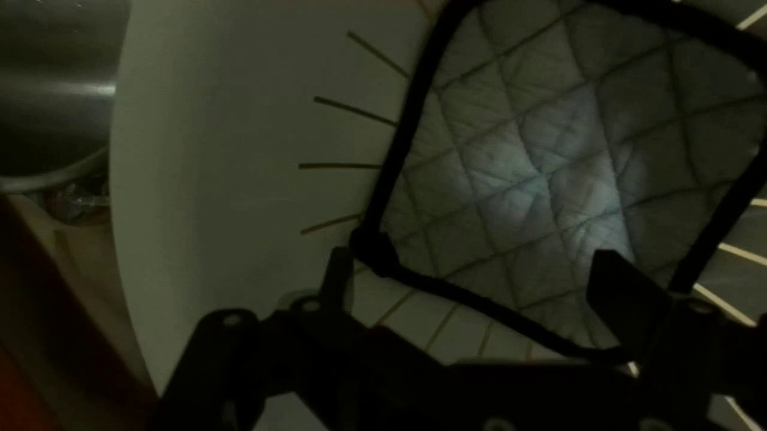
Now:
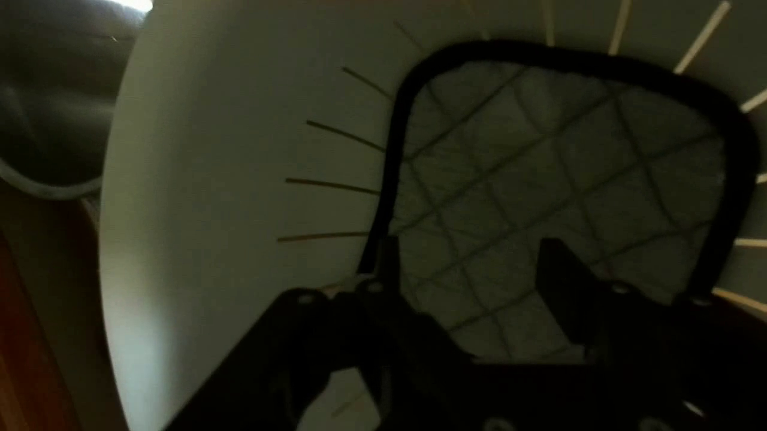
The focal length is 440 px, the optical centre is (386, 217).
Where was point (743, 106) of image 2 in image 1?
out of view
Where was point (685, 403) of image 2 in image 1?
on the gripper
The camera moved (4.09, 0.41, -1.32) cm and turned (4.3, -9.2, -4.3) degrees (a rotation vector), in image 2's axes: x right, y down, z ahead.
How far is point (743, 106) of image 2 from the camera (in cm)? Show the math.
In image 1: out of view, so can't triangulate
Depth by eye ≈ 15.9 cm
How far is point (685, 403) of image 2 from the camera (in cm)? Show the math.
In image 1: it moves with the camera, so can't triangulate
Depth by eye ≈ 7.4 cm
